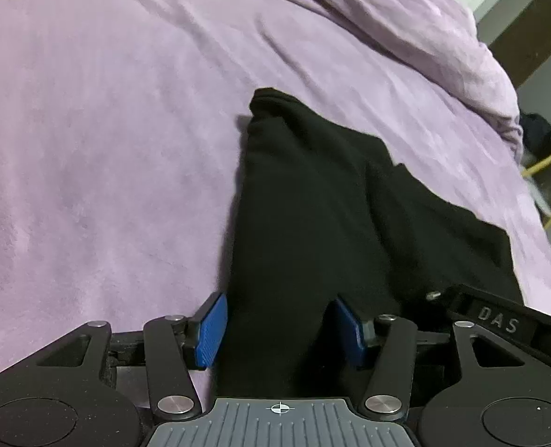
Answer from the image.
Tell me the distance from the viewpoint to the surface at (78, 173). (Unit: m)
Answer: The surface at (78, 173) sits about 0.175 metres away.
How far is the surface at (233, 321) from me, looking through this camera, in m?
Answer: Maybe 0.149 metres.
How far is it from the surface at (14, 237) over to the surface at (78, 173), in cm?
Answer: Close to 5.4 centimetres.
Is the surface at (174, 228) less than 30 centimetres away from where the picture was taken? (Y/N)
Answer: Y.
